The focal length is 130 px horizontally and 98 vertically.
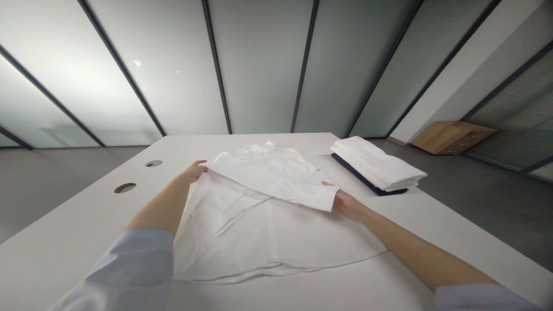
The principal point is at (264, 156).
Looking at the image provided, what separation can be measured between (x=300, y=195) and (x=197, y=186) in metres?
0.350

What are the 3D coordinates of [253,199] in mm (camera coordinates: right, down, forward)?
(-36, 186, 438)

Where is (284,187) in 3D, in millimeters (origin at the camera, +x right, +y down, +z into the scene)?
(65, 137, 453)

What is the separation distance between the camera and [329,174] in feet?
1.822

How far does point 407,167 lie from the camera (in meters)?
0.425

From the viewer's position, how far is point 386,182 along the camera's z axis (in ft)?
1.438

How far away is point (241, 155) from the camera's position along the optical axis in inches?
27.18

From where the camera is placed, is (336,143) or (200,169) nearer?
(200,169)

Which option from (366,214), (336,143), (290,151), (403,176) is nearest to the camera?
(366,214)

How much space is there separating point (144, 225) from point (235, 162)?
408mm

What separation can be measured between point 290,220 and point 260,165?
0.314 meters

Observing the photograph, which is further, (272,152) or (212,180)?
(272,152)

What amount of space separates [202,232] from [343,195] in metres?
0.389

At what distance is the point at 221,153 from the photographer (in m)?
0.691

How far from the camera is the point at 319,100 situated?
186.4cm

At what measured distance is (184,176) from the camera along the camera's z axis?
40.6 cm

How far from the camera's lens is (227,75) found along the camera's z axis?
1.559m

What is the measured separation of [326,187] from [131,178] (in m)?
0.758

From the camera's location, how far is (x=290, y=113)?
6.626 feet

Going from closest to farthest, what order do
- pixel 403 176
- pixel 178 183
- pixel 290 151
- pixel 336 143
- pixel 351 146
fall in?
1. pixel 178 183
2. pixel 403 176
3. pixel 351 146
4. pixel 336 143
5. pixel 290 151

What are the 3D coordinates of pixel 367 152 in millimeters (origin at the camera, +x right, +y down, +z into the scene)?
(396, -19, 518)

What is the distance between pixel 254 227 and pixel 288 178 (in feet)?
0.811

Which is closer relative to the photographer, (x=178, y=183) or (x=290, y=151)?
(x=178, y=183)
